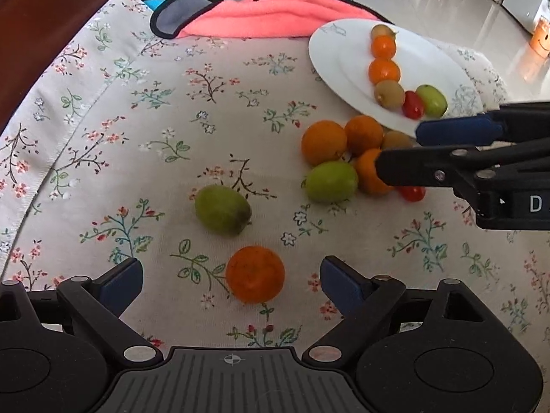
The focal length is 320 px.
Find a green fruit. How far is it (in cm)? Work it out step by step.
Location: (223, 209)
Opposite edges: (194, 198), (248, 221)
Apparent span = √((248 − 194)² + (221 − 198)²) = 59 px
Actual span ≈ 3.5 cm
Depth = focal length × actual span ÷ apparent span = 320 × 3.5 ÷ 59 = 19.0 cm
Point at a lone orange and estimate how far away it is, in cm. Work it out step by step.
Location: (255, 274)
Opposite edges: (225, 278), (285, 271)
Apparent span = √((285 − 225)² + (278 − 271)²) = 60 px
Actual span ≈ 3.2 cm
Depth = focal length × actual span ÷ apparent span = 320 × 3.2 ÷ 60 = 17.1 cm
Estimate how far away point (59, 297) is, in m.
0.083
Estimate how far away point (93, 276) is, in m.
0.178
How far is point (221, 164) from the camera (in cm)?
22.5
